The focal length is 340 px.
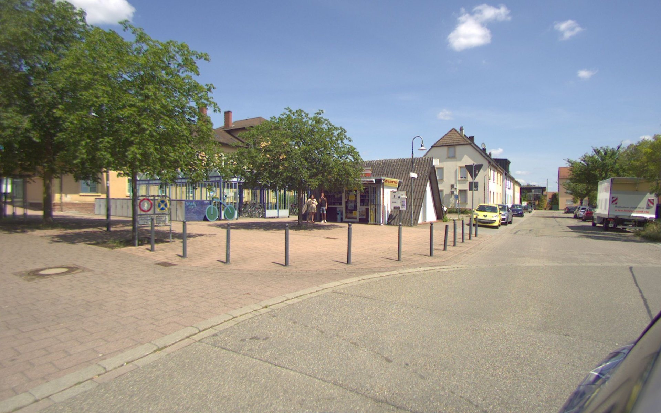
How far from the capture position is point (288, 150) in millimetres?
17074

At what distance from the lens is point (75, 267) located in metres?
6.95

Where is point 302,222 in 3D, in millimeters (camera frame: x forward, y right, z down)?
(20422, -1383, 1126)

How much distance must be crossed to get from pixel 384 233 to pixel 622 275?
8.96 meters

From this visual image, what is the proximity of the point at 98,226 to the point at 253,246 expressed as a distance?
917 centimetres

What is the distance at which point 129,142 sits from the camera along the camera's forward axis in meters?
9.85

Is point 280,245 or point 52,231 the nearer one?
point 280,245

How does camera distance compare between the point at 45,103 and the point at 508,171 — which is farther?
the point at 508,171

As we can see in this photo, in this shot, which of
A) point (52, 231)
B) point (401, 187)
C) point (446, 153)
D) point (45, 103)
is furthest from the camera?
point (446, 153)

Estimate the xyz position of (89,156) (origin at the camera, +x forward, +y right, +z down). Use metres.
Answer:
(9.77, -6.77, -1.28)

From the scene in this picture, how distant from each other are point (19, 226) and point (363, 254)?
48.8 ft

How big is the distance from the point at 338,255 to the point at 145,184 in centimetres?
2324

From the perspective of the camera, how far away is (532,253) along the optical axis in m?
9.69

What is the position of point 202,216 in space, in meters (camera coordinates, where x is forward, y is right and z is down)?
(21.04, -7.63, 0.85)

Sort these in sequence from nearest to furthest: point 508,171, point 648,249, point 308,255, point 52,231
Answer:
point 308,255 < point 648,249 < point 52,231 < point 508,171

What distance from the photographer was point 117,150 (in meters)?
9.85

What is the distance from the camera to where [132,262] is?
760cm

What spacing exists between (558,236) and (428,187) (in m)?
8.22

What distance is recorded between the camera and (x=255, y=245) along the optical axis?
33.8 ft

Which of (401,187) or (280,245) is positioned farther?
(401,187)

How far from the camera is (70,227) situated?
1440 centimetres

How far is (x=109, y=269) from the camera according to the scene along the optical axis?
6907 mm

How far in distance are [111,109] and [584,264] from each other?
12647 millimetres
